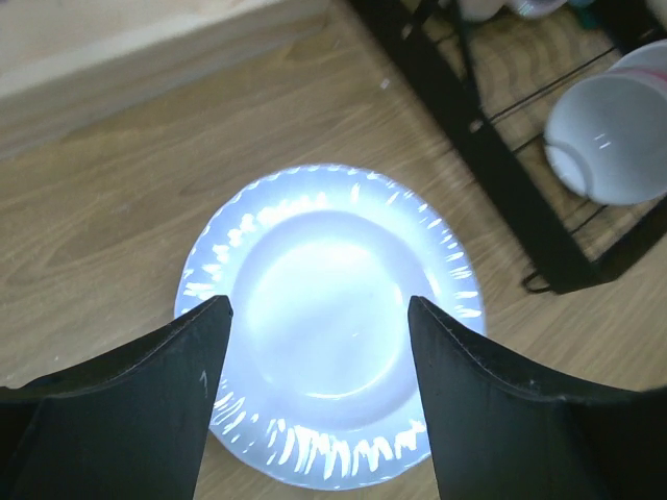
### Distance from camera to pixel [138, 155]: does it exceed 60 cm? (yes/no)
No.

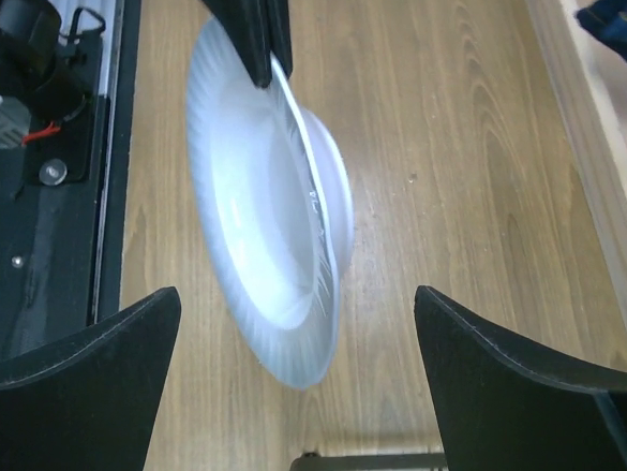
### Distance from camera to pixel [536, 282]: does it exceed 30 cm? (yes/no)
Yes.

